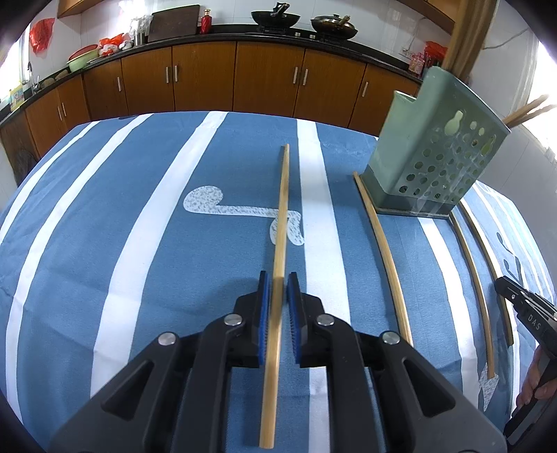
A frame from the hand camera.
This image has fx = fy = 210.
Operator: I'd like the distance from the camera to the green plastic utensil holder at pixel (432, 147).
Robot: 0.129 m
